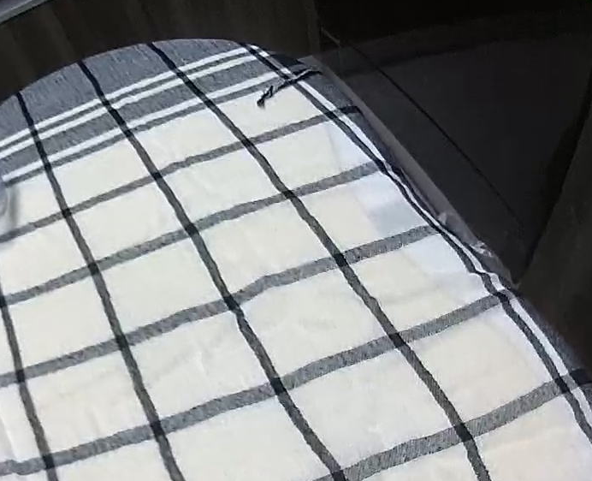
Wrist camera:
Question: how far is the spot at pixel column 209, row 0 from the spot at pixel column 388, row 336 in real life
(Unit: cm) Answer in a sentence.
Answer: The real-world distance between the spot at pixel column 388, row 336 and the spot at pixel column 209, row 0 is approximately 82.8 centimetres.

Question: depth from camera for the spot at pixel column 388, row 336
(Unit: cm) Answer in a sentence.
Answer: From where the picture was taken, the spot at pixel column 388, row 336 is about 24.8 centimetres away.

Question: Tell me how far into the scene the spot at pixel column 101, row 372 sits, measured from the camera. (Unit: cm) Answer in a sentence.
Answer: The distance between the lens and the spot at pixel column 101, row 372 is 24.6 centimetres.

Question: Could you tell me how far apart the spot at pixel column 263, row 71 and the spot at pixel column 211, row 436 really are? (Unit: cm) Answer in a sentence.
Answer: The distance separating the spot at pixel column 263, row 71 and the spot at pixel column 211, row 436 is roughly 27.1 centimetres.

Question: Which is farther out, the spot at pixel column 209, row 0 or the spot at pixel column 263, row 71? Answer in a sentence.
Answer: Of the spot at pixel column 209, row 0 and the spot at pixel column 263, row 71, the one farther from the camera is the spot at pixel column 209, row 0.

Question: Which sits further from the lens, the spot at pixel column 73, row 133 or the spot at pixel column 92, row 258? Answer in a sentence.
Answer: Between the spot at pixel column 92, row 258 and the spot at pixel column 73, row 133, the greater distance from the camera belongs to the spot at pixel column 73, row 133.

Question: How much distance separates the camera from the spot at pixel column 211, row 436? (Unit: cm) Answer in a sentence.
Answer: The camera sees the spot at pixel column 211, row 436 at a depth of 22.3 centimetres.

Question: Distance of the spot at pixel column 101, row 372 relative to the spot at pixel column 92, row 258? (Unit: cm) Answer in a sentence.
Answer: Measured point to point, the spot at pixel column 92, row 258 and the spot at pixel column 101, row 372 are 7.6 centimetres apart.

